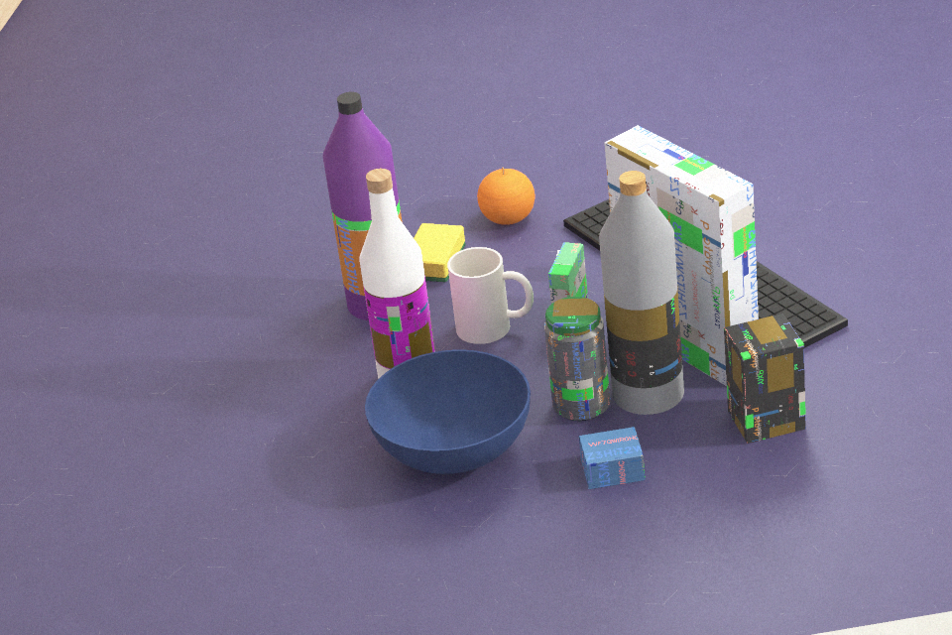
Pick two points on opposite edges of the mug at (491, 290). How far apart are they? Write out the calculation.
Actual size ≈ 11.7 cm
Endpoints: (486, 248), (498, 339)
Size in the image = √((498 - 486)² + (339 - 248)²) = 92 px
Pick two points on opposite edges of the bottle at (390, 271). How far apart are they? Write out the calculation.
Actual size ≈ 7.5 cm
Endpoints: (361, 276), (422, 266)
Size in the image = √((422 - 361)² + (276 - 266)²) = 62 px
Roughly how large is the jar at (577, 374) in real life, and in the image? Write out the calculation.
Actual size ≈ 15.3 cm
Endpoints: (571, 296), (582, 420)
Size in the image = √((582 - 571)² + (420 - 296)²) = 124 px
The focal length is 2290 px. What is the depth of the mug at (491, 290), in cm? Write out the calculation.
Depth = focal length · actual size / size in the image = 2290 · 11.7 / 92 = 291.2 cm
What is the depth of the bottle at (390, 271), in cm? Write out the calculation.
Depth = focal length · actual size / size in the image = 2290 · 7.5 / 62 = 277.0 cm
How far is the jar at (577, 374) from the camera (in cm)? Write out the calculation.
Depth = focal length · actual size / size in the image = 2290 · 15.3 / 124 = 282.6 cm
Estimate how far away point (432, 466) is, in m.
2.672
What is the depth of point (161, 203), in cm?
330.6
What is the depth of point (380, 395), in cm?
277.5
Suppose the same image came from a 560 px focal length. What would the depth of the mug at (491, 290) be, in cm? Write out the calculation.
Depth = focal length · actual size / size in the image = 560 · 11.7 / 92 = 71.2 cm
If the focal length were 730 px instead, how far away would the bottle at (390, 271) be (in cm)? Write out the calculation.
Depth = focal length · actual size / size in the image = 730 · 7.5 / 62 = 88.3 cm
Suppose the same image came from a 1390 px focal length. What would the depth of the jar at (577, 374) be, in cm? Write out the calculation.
Depth = focal length · actual size / size in the image = 1390 · 15.3 / 124 = 171.5 cm
